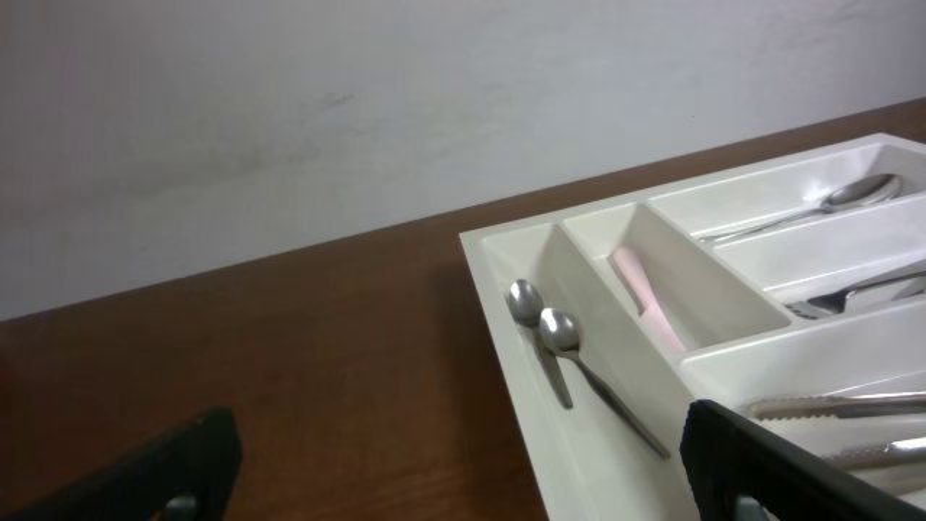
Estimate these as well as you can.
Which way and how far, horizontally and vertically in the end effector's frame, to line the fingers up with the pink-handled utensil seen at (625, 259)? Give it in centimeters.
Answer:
right by 15.0, down by 11.9
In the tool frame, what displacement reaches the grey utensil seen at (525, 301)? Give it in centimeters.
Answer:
right by 5.2, down by 13.1, forward by 26.8
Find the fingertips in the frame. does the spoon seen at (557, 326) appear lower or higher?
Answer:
higher
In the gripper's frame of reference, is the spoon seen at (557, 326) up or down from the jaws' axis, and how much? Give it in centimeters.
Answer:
down by 12.7
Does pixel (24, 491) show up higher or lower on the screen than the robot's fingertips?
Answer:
lower
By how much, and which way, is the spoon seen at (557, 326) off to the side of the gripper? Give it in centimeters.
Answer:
right by 7.0
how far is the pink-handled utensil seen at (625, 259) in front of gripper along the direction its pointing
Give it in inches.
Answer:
12.7
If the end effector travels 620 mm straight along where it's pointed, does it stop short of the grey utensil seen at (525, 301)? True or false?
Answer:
false
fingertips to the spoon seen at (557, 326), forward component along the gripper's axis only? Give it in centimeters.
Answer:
22.6
